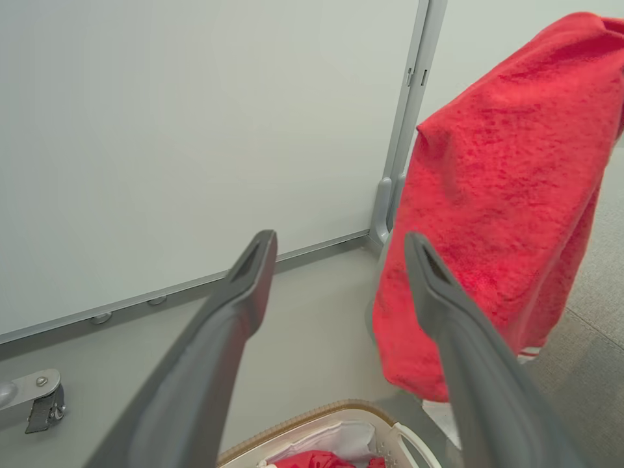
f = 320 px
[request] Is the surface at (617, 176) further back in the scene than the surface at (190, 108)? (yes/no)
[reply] Yes
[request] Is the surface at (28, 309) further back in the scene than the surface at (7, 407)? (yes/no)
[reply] Yes
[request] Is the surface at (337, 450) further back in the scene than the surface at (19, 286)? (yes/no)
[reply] No
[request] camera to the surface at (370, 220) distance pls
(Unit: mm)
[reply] 892 millimetres
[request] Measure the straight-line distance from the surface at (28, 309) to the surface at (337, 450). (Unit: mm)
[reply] 562 millimetres
